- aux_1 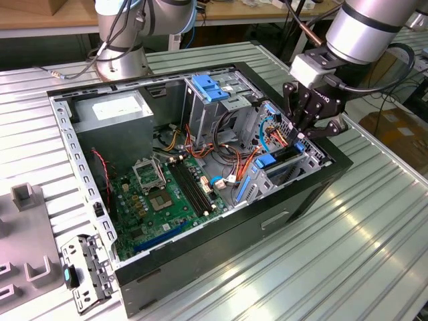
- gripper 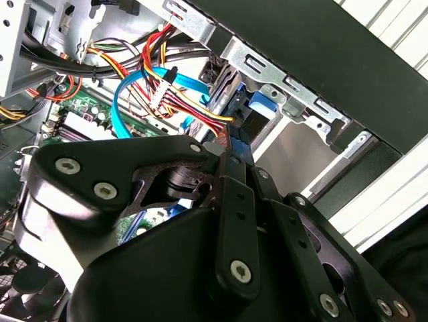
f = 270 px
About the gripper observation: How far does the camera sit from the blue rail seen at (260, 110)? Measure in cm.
Roughly 16.0 cm.
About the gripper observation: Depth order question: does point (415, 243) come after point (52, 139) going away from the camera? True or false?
True.
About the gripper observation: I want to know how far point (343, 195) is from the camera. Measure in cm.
Roughly 17.4 cm.
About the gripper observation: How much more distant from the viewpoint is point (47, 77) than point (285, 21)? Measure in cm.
Roughly 13.8 cm.
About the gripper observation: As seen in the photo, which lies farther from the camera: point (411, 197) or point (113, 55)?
Point (411, 197).
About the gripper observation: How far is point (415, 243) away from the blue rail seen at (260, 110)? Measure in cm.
Roughly 40.5 cm.
